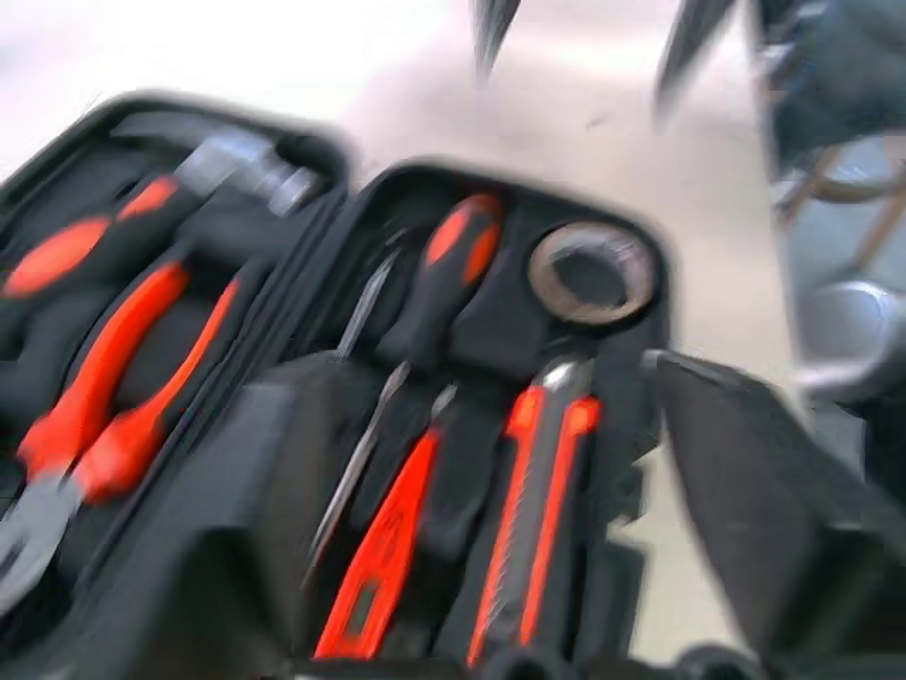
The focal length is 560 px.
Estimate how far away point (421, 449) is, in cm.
18.8
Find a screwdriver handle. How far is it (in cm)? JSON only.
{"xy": [460, 251], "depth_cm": 21.6}
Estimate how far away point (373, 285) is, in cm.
21.4
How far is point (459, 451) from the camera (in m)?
0.185
